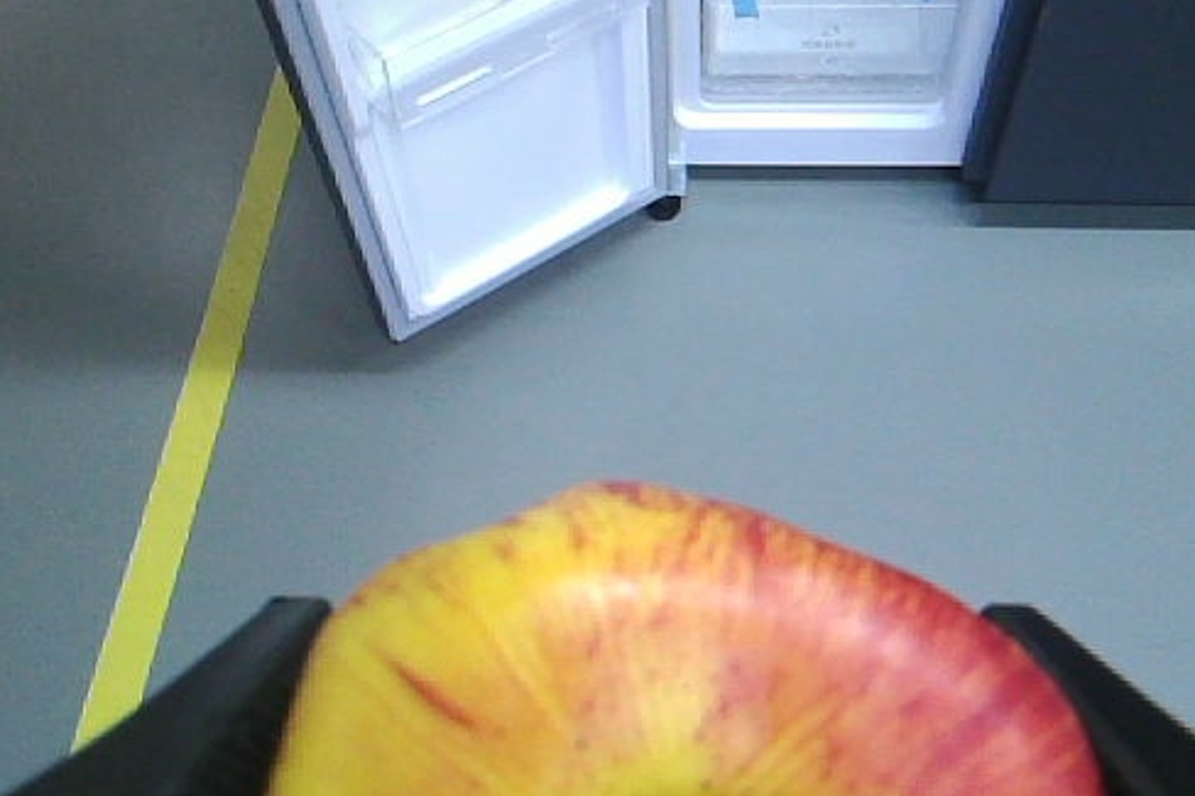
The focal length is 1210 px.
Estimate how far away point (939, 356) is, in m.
1.396
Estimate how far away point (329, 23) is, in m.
0.991
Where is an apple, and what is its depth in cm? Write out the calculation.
Position in the image: (637, 750)
Endpoints: (282, 749), (1088, 749)
Size in pixels = 1088 - 282 = 806 px
Actual size ≈ 6.1 cm
Depth = focal length * actual size / size in pixels = 1210 * 6.1 / 806 = 9.2 cm
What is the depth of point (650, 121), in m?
1.365
